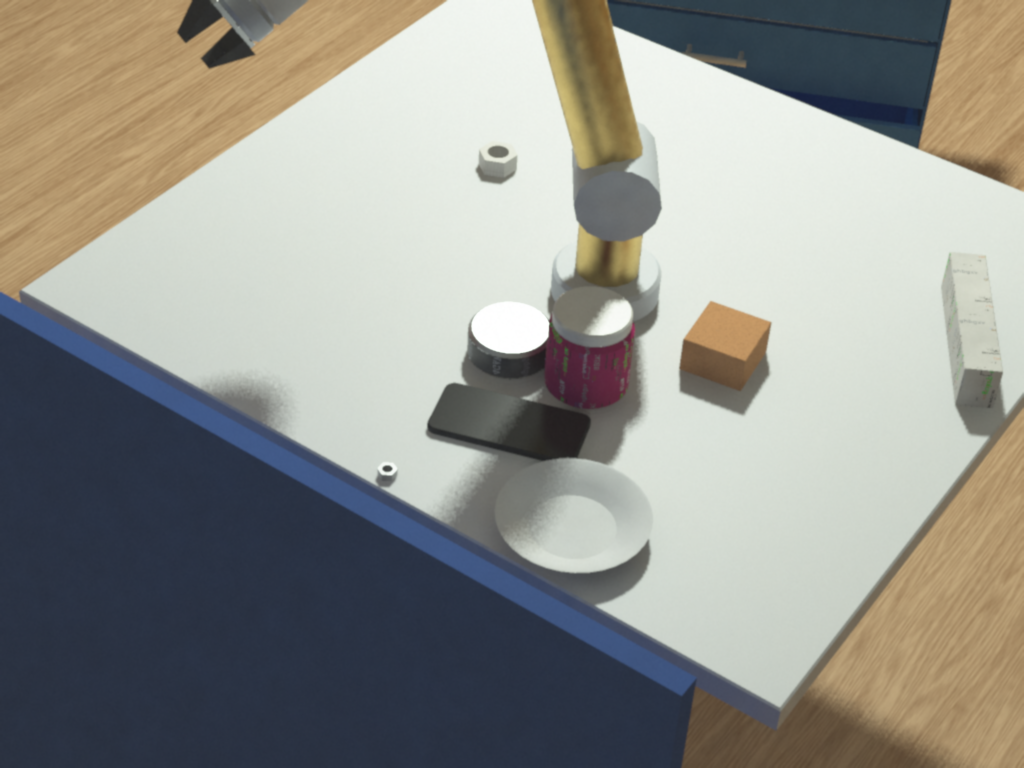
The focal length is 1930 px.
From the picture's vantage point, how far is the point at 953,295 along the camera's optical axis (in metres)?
1.980

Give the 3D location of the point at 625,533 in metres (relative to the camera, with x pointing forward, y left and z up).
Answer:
(1.755, -0.103, -0.136)

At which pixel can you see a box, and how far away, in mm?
(725, 345), 1908 mm

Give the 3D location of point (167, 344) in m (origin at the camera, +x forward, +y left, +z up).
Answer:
(1.933, 0.345, 0.040)

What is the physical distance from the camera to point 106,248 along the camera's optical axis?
2.042m

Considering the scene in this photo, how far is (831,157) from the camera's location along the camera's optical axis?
222.7 centimetres

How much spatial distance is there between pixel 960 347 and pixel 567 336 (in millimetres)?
401

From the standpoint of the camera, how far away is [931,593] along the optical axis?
2.642 meters

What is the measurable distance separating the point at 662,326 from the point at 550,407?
18.1 centimetres

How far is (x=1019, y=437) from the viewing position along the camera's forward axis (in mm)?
2884

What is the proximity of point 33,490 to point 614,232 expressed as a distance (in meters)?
0.614

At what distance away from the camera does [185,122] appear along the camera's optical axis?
11.131 ft

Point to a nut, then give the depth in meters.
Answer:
(387,468), 1.811 meters

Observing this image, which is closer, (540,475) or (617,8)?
(540,475)

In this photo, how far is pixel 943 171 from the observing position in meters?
2.216

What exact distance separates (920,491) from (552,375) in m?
0.367

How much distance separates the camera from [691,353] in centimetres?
191.9

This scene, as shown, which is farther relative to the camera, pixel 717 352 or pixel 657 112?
pixel 657 112

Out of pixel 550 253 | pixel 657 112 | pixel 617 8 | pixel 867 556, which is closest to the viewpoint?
pixel 867 556
